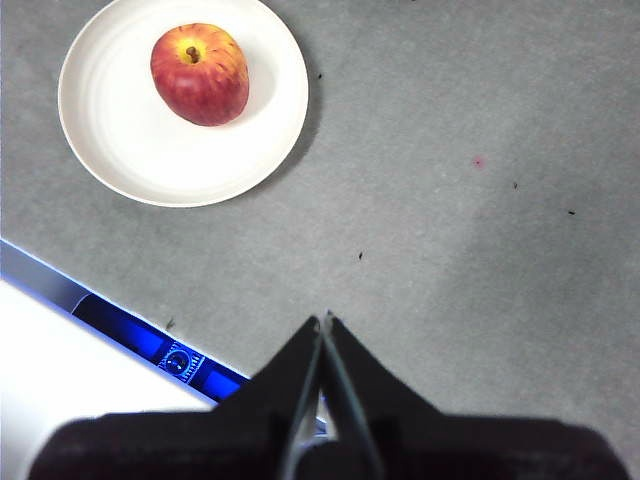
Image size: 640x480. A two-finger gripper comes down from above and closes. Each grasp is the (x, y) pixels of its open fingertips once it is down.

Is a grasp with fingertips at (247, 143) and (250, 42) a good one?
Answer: No

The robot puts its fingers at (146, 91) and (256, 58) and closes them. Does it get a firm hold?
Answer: Yes

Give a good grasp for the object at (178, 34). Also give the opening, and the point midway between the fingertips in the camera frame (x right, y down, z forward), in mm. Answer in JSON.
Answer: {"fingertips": [[148, 100], [257, 58]], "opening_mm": 90, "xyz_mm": [-97, -124, 352]}

